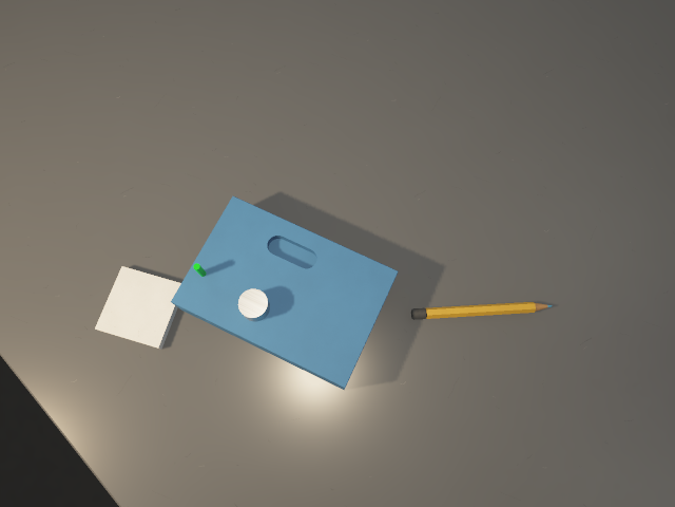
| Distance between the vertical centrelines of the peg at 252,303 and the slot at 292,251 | 0.059 meters |
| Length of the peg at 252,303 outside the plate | 0.017 meters |
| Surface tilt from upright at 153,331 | 90° |
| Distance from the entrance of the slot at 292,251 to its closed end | 0.009 meters |
